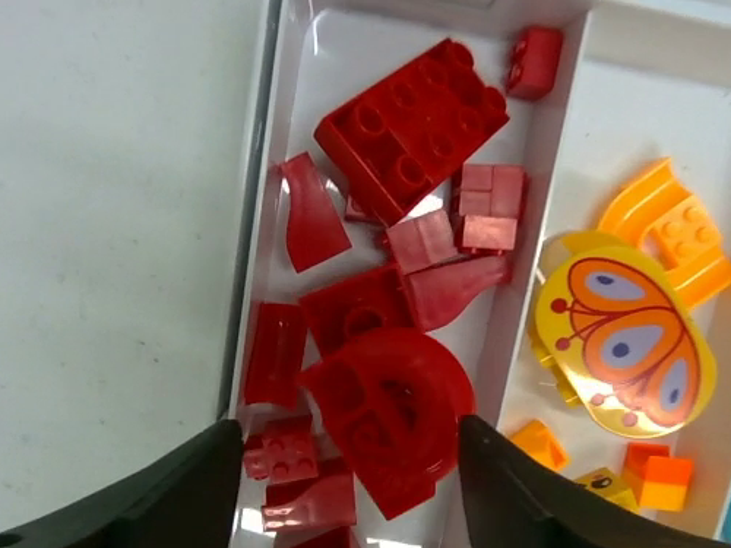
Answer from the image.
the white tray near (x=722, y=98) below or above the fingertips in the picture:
above
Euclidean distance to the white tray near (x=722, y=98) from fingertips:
17 centimetres
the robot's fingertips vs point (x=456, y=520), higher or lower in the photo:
higher
